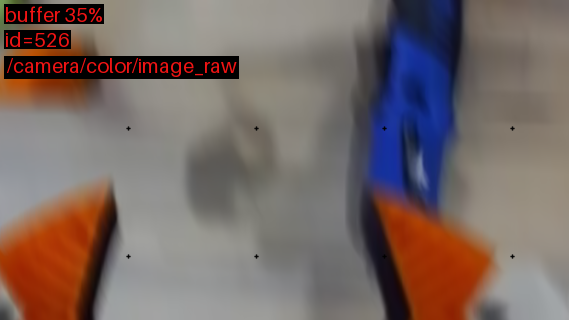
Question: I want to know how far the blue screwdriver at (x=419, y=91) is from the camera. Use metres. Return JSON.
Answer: {"answer_m": 0.333}

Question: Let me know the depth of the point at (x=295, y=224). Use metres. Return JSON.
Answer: {"answer_m": 0.379}

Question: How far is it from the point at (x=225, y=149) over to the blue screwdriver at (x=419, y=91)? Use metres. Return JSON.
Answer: {"answer_m": 0.134}

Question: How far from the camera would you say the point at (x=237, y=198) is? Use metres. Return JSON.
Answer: {"answer_m": 0.375}

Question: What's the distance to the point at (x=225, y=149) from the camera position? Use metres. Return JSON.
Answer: {"answer_m": 0.371}

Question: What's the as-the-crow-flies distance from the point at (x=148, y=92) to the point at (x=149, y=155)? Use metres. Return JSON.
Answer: {"answer_m": 0.045}

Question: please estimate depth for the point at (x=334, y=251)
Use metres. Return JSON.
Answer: {"answer_m": 0.382}

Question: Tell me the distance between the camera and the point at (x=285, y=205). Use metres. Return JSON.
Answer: {"answer_m": 0.377}

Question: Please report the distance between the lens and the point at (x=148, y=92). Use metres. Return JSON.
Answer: {"answer_m": 0.364}

